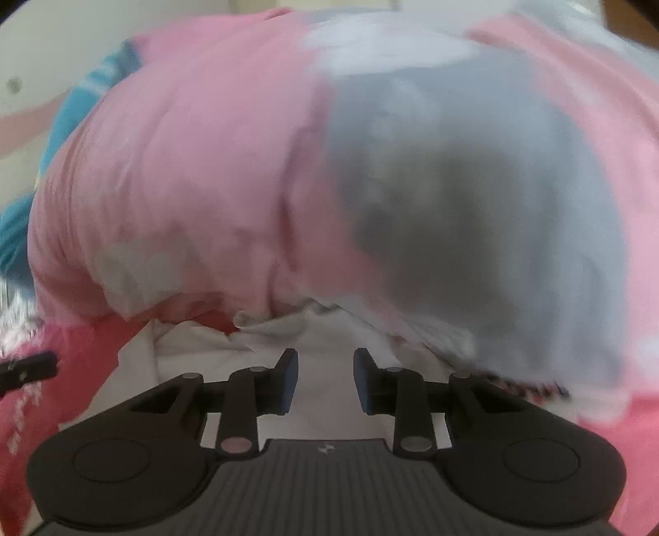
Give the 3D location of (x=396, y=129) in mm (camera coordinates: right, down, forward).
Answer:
(29, -64, 114)

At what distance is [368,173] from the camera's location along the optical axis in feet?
0.402

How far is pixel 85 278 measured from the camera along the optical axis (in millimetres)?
303

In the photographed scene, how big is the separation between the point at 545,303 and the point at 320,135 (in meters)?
0.124

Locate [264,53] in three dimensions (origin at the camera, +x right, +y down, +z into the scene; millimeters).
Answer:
(-37, -137, 144)

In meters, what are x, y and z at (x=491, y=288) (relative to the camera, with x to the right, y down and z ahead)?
(0.071, 0.002, 0.121)

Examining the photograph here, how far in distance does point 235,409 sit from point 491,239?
0.110 m

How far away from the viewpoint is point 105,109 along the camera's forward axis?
0.195m

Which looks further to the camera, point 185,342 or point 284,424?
point 185,342

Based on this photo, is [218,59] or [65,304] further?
[65,304]

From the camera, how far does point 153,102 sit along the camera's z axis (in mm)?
164

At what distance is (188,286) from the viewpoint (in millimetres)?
256

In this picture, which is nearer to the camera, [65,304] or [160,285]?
[160,285]

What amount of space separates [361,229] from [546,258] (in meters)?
0.083

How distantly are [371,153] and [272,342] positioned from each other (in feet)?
0.601

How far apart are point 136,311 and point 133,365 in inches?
2.39

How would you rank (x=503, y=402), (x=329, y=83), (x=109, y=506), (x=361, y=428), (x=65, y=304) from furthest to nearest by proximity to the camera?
1. (x=65, y=304)
2. (x=361, y=428)
3. (x=329, y=83)
4. (x=503, y=402)
5. (x=109, y=506)

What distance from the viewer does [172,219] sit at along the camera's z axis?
0.183 metres

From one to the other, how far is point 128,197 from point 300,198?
0.140 m

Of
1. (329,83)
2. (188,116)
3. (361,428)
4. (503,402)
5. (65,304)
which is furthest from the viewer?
(65,304)

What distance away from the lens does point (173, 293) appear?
10.76 inches

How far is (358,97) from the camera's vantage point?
0.119 metres

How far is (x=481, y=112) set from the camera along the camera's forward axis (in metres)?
0.106
